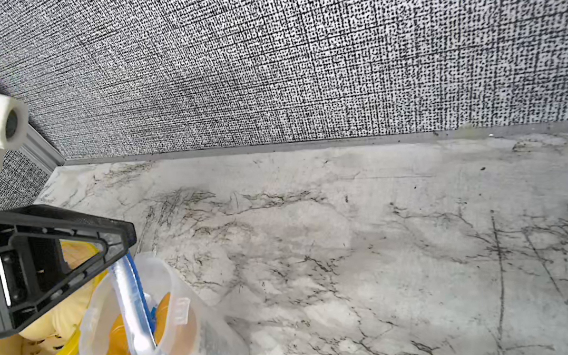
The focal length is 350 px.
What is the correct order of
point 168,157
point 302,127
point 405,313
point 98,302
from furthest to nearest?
point 168,157 > point 302,127 > point 405,313 > point 98,302

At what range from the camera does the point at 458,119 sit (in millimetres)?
377

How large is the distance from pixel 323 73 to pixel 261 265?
197mm

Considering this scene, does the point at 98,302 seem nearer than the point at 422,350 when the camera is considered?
Yes

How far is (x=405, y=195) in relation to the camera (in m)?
0.383

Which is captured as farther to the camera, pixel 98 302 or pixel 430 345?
pixel 430 345

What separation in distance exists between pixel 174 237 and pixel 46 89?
13.66 inches

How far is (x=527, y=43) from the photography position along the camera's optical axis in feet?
1.064

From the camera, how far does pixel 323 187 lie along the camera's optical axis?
419 millimetres

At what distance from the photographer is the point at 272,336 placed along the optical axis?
1.083ft

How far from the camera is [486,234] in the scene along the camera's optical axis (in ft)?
1.104

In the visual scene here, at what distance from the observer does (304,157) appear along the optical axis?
0.449 m

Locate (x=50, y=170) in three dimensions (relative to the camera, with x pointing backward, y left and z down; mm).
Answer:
(-688, 511, -18)

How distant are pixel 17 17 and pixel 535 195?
618mm

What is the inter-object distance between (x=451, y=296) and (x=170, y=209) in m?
0.347

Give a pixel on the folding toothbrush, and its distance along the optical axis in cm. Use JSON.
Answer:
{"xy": [131, 307], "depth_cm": 20.0}

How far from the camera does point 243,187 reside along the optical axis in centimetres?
46.5

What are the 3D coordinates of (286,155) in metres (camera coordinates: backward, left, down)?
(-0.462, 0.002, -0.025)
